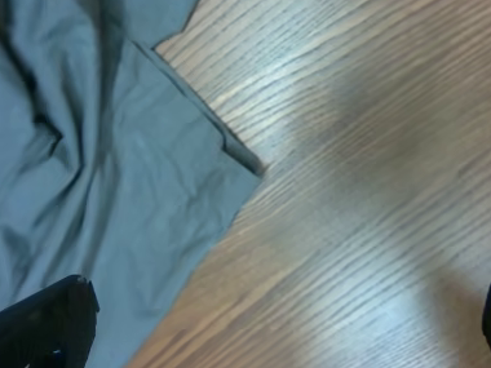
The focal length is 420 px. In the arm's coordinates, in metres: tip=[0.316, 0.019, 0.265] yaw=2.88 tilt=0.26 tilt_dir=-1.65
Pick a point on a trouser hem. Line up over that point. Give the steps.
Trouser hem: pixel (34, 149)
Going straight down, the gripper lands at: (307, 133)
Error right in the image ≈ -0.223 m
Error up in the image ≈ -0.009 m
Image right, in the arm's axes = (cos(yaw), sin(yaw)) = (cos(2.88), sin(2.88)) = (-0.966, 0.259)
Image up, in the arm's axes = (-sin(yaw), cos(yaw)) = (-0.259, -0.966)
Move = error right × image right + error up × image up = -0.223 × (-0.966, 0.259) + (-0.009) × (-0.259, -0.966) = (0.218, -0.049) m
Goal = tip + move = (0.316, 0.019) + (0.218, -0.049) = (0.534, -0.030) m
Distance to move = √(0.218² + (-0.049)²) = 0.223 m
Lined up to begin with (within 0.02 m)? 0.223 ≥ 0.02, so no
